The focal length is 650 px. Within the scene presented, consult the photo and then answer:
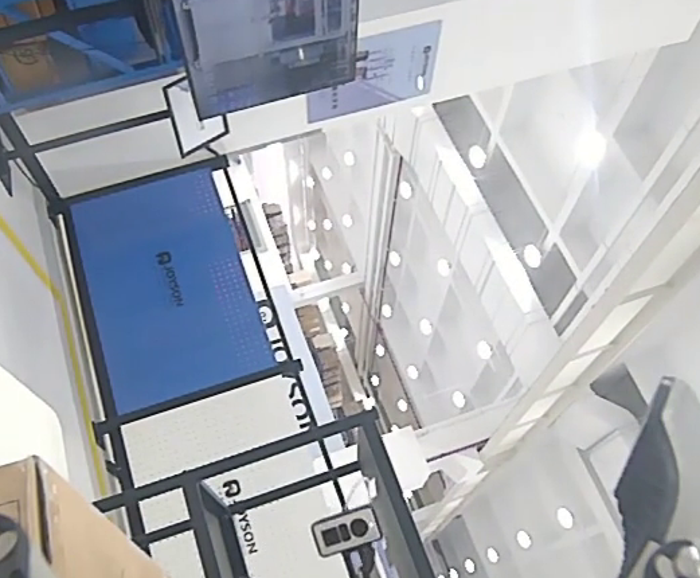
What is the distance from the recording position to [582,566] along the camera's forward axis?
7249mm

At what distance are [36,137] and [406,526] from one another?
3.273 m

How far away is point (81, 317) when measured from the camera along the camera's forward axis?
3729 mm

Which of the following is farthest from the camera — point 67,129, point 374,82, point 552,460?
point 552,460

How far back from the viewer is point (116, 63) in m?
3.388

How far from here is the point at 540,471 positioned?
7796 millimetres

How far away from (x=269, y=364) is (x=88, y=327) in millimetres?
1072

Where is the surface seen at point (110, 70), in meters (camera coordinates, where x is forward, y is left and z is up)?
(3.434, 1.241, 1.129)

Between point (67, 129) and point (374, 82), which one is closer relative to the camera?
point (67, 129)

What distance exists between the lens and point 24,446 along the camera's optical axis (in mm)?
770

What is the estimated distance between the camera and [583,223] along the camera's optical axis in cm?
783.0

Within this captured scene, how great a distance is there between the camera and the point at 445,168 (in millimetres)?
7837

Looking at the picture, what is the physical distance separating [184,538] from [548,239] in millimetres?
6125

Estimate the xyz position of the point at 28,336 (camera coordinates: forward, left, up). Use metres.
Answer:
(2.901, 1.466, -0.215)

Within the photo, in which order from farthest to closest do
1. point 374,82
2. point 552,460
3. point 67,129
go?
point 552,460
point 374,82
point 67,129

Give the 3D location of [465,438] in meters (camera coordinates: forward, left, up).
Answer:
(7.698, -1.405, -1.818)

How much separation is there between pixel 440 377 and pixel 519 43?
4483 mm

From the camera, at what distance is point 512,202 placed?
7.948 m

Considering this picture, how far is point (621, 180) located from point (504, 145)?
139.3 cm

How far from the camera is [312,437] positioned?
44.57 inches

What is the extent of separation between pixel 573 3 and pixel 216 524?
4188 mm
